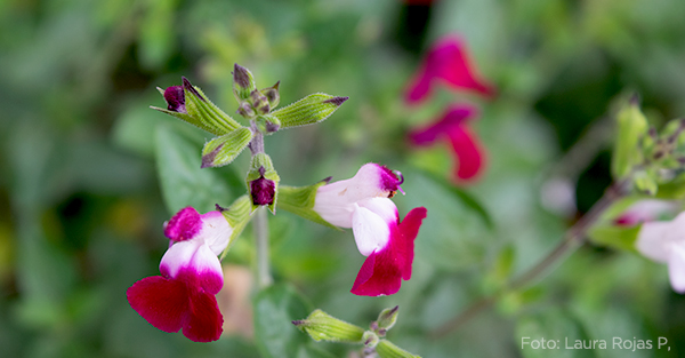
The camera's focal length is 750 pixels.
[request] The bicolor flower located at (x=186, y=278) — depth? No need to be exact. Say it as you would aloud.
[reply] five inches
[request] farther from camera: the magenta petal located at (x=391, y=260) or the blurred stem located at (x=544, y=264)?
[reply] the blurred stem
